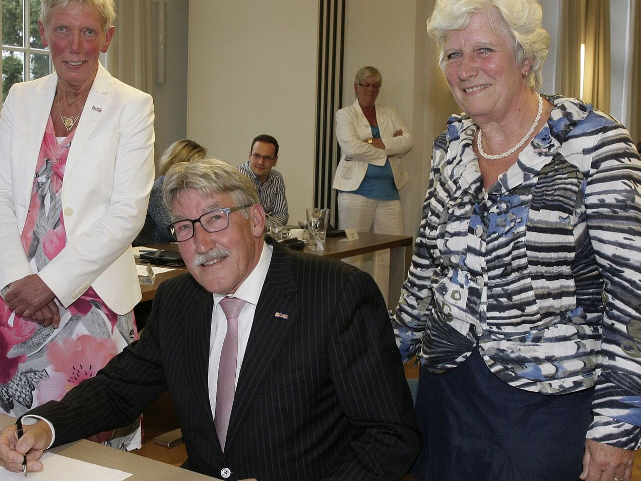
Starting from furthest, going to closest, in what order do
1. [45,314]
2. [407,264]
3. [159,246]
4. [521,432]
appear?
[407,264]
[159,246]
[45,314]
[521,432]

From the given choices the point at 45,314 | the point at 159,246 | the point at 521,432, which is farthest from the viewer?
the point at 159,246

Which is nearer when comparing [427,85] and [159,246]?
[159,246]

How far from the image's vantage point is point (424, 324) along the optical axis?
1.90 m

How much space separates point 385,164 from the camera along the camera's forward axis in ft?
21.4

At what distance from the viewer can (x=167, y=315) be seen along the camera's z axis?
1834 millimetres

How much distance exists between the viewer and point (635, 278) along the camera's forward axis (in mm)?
1537

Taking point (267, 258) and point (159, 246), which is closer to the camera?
point (267, 258)

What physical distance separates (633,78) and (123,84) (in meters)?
11.1

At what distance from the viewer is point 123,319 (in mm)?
2284

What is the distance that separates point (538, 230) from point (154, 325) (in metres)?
0.88

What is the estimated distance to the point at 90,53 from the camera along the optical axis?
85.0 inches

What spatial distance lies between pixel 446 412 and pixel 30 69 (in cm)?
571

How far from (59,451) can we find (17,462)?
0.14m

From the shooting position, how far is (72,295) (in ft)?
6.85

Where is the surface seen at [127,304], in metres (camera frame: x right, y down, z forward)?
(-0.55, 0.18, 2.26)

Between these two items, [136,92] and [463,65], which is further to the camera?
[136,92]

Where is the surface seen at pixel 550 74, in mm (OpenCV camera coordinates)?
(2944, -2133, 10510)

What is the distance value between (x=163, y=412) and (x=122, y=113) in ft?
7.78

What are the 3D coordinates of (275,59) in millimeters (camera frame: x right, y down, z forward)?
(-391, -1580, 7006)

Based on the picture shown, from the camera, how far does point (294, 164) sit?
22.9ft

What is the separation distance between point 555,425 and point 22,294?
132cm

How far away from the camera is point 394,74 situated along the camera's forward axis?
7.18 m
